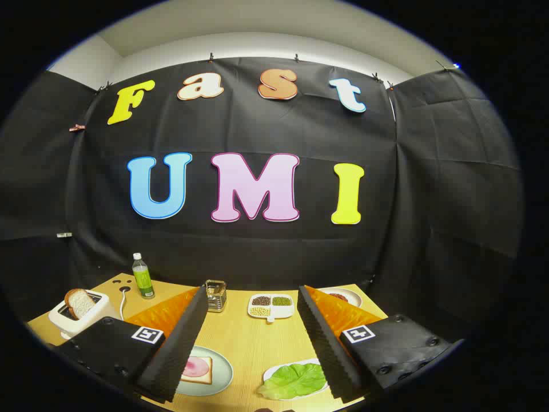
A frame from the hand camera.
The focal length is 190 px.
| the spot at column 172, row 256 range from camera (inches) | 28 |
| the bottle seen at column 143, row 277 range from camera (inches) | 20 |
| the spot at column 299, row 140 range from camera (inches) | 31 |
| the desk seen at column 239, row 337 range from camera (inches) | 15 |
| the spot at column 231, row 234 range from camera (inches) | 29 |
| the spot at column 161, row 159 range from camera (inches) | 28 |
